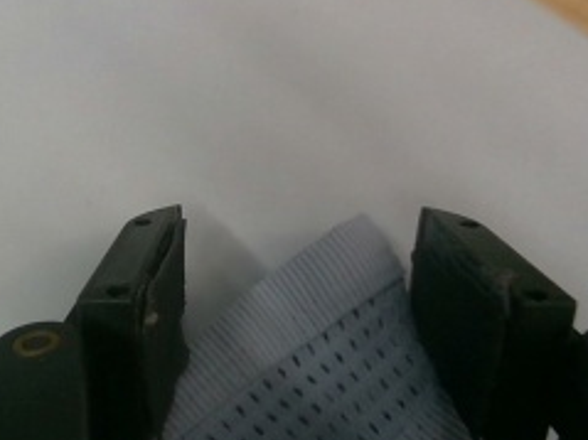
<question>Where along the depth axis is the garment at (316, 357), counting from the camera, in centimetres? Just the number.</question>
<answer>8.9</answer>
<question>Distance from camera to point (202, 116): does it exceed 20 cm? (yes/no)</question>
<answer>No</answer>
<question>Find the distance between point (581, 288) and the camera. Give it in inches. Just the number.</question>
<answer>4.7</answer>
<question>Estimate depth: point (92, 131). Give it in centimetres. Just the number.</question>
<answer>12.1</answer>
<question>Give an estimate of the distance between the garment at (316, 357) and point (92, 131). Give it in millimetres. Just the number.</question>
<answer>74</answer>
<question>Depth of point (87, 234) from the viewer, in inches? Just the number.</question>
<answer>4.4</answer>
